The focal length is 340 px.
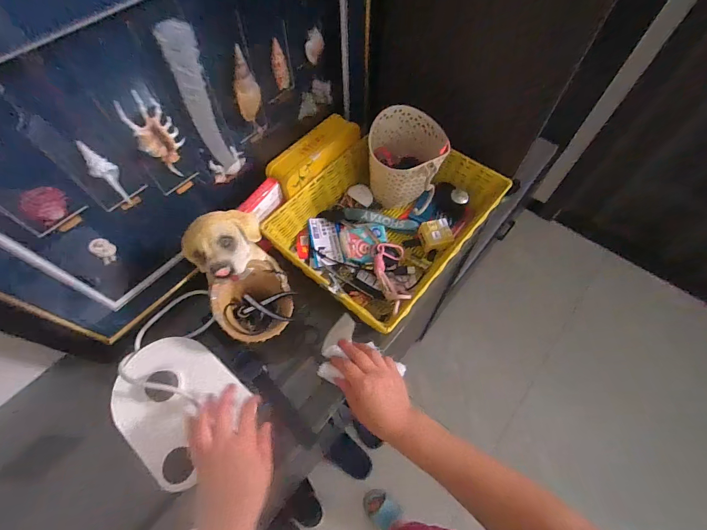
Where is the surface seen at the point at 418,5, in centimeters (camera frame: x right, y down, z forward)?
(10.3, -41.0, 53.3)

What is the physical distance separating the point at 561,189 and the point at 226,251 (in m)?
1.575

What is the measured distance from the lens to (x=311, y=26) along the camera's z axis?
0.482m

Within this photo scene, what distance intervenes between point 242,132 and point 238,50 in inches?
4.58

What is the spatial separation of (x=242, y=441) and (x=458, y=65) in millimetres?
601

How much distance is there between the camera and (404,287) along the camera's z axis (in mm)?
555

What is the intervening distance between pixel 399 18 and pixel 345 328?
51.7 cm

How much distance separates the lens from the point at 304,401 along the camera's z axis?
124.0 centimetres

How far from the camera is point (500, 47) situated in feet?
1.628

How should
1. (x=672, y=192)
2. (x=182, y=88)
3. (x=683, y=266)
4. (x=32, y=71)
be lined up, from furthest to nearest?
(x=683, y=266)
(x=672, y=192)
(x=182, y=88)
(x=32, y=71)

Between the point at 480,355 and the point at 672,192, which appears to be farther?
the point at 480,355

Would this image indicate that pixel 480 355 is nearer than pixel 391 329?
No

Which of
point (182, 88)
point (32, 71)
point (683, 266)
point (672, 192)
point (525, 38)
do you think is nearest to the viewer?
point (32, 71)

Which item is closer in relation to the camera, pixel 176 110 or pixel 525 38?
pixel 176 110

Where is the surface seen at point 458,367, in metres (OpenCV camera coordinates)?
(0.421, 0.410, 1.347)

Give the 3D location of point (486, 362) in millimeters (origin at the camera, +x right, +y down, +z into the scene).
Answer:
(520, 380, 1323)

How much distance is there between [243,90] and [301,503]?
1.219 metres

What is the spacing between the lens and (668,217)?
1090 millimetres

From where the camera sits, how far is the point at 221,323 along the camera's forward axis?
444 mm

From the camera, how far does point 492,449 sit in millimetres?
1216

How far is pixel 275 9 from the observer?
0.434m

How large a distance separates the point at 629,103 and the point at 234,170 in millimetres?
1385

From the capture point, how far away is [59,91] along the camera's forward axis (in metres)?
0.334
